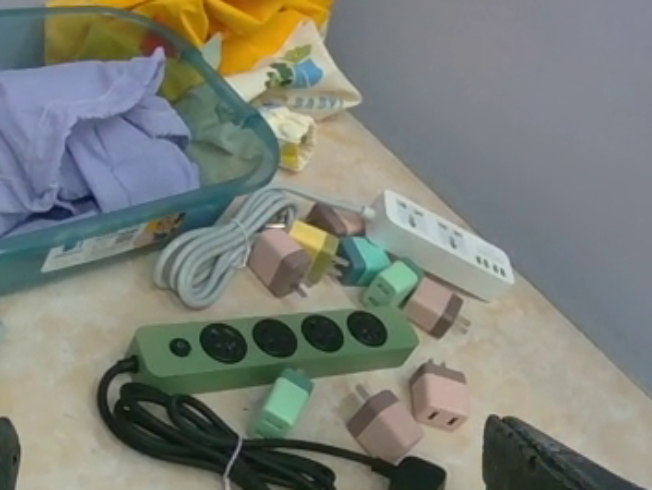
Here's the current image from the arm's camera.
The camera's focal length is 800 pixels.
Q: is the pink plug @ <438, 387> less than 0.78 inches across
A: no
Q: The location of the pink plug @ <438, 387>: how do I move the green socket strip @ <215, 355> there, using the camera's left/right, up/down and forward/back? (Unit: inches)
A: right by 7.1 / down by 1.1 / forward by 2.7
